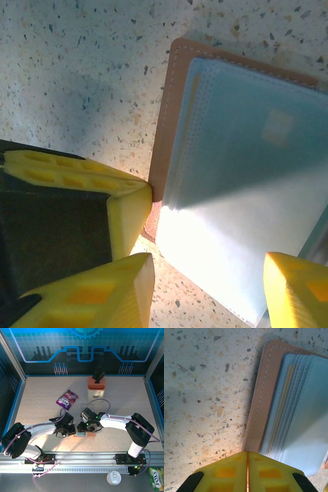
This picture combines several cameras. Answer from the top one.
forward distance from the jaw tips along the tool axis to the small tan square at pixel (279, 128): 14 millimetres
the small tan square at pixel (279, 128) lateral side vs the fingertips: right
